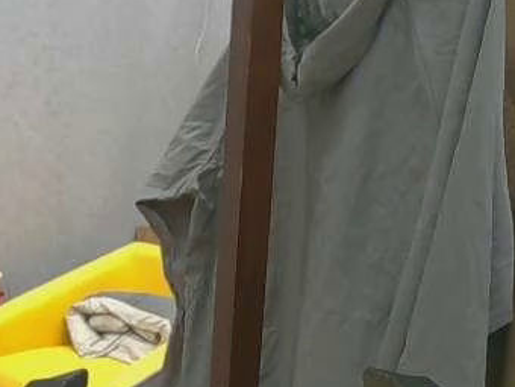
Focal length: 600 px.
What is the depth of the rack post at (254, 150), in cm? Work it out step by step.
Real span: about 4.6 cm
Opposite edges: (224, 149), (273, 152)
Apparent span = sqrt((273 - 224)^2 + (152 - 149)^2) = 49 px
Distance from the camera = focal length * real span / apparent span = 600 * 4.6 / 49 = 56.3 cm
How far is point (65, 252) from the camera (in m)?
2.431
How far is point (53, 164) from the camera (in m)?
2.342
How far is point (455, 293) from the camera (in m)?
0.421
